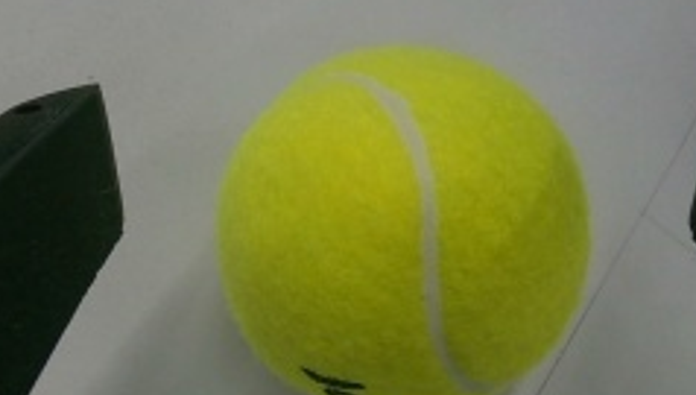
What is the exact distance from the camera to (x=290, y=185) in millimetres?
91

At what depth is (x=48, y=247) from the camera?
0.254ft

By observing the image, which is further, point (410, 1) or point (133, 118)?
point (410, 1)

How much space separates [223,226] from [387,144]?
0.104ft

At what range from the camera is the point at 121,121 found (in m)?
0.151

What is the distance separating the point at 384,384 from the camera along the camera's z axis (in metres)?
0.095

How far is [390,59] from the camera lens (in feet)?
0.325

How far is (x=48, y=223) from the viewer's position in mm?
77

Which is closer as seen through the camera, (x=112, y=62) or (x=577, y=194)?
(x=577, y=194)

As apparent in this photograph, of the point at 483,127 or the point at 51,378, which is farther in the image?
the point at 51,378

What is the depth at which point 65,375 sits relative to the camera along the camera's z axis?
0.131 metres

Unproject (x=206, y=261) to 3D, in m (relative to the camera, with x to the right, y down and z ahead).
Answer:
(-0.031, 0.014, 0.143)

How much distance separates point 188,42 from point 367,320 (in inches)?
3.99

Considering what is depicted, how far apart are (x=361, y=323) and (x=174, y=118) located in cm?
8.6

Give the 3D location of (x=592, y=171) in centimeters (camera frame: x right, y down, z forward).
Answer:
(6.5, -0.7, 16.7)

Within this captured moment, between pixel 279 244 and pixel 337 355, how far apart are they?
18 mm

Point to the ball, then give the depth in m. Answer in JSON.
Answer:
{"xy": [405, 229], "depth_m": 0.086}

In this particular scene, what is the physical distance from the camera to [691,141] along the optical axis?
175 millimetres
